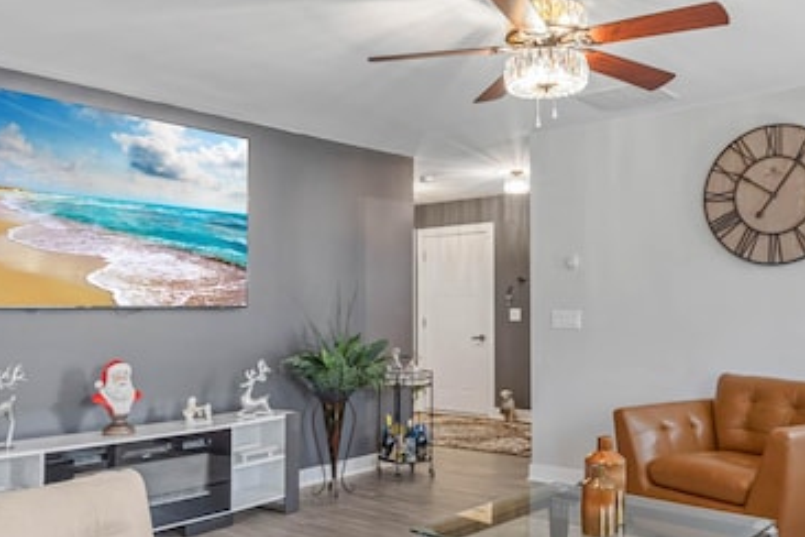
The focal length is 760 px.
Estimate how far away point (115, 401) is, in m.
4.035
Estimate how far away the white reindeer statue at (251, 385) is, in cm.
480.1
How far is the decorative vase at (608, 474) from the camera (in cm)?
260.2
